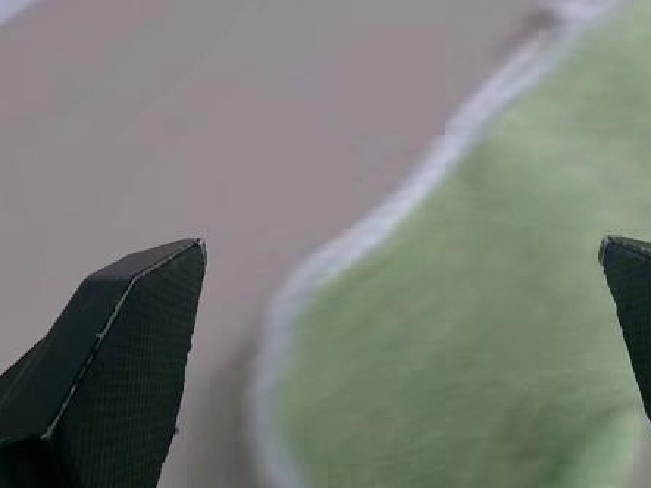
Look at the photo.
farther from camera (the surface at (x=407, y=366) vs the surface at (x=623, y=294)): the surface at (x=407, y=366)
the surface at (x=641, y=243) observed depth: 9.6cm
z offset the surface at (x=526, y=440) from the surface at (x=642, y=266): 5.6cm
the surface at (x=641, y=243) → the surface at (x=642, y=266) length: 0.9cm
